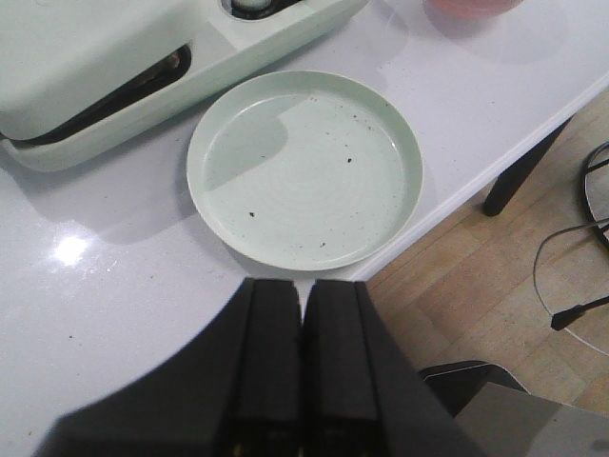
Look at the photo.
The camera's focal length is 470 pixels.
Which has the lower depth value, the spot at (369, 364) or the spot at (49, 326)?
The spot at (369, 364)

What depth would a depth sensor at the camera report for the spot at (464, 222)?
1231 millimeters

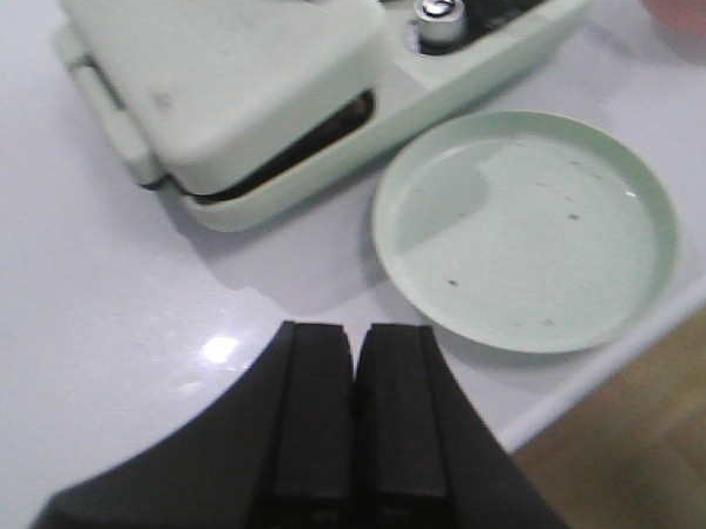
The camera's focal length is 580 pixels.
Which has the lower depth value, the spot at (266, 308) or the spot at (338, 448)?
The spot at (338, 448)

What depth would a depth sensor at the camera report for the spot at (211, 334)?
375 millimeters

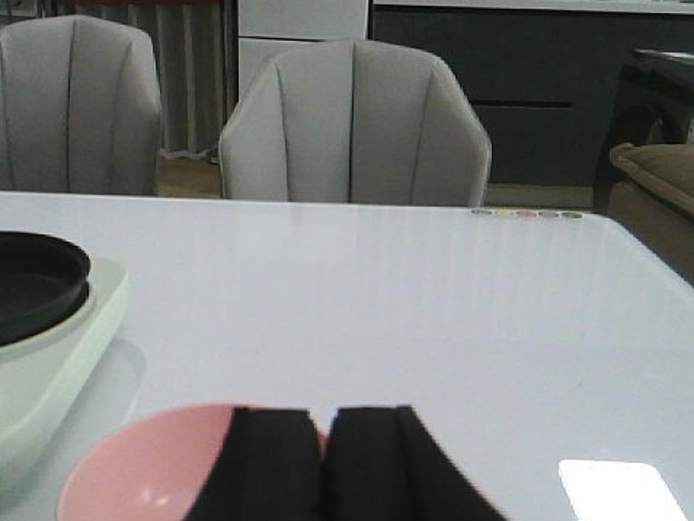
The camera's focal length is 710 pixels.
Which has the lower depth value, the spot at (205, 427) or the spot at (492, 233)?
The spot at (205, 427)

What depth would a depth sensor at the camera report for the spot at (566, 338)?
606 millimeters

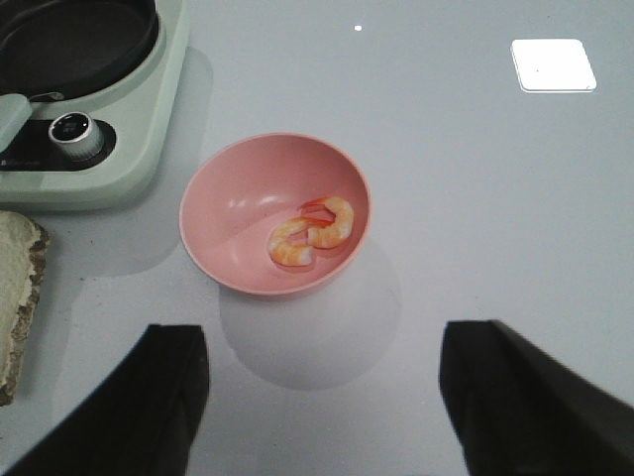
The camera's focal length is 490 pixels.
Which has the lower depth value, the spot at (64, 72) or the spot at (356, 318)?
The spot at (356, 318)

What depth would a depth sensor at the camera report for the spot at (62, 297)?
375 millimeters

